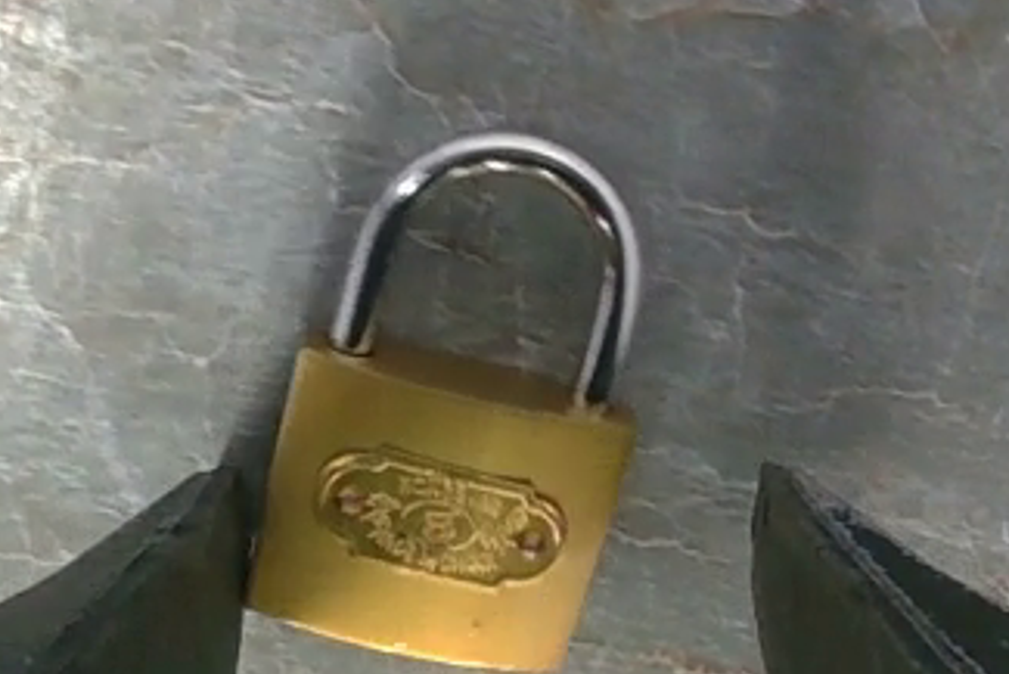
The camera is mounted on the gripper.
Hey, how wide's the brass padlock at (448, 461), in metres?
0.036 metres

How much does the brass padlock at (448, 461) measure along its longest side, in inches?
2.2 inches

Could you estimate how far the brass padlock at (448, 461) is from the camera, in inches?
5.5 inches

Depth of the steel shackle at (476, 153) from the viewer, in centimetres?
14.2 centimetres

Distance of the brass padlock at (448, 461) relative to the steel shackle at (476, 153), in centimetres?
3.2 centimetres

